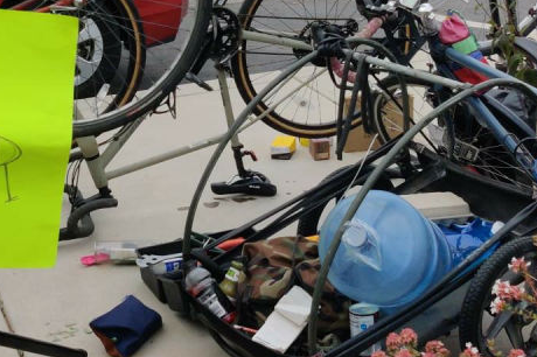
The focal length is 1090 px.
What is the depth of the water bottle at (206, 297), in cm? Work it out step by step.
Endpoints: (190, 268), (230, 322)
Actual size ~ 20.0 cm
Apparent size = sqrt((230 - 190)**2 + (322 - 268)**2) = 67 px
Distance = focal length * actual size / apparent size = 1090 * 20.0 / 67 = 325.4 cm
